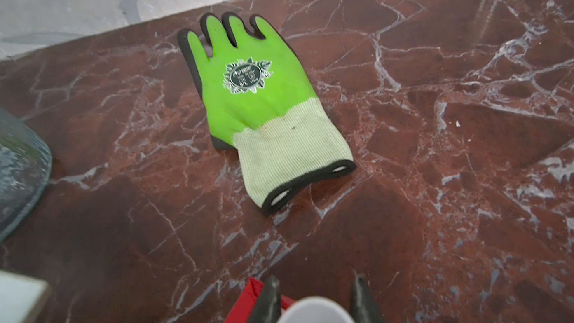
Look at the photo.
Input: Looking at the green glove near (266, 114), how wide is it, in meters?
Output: It's about 0.092 m across.
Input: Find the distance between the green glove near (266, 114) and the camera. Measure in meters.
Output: Close to 0.235 m.
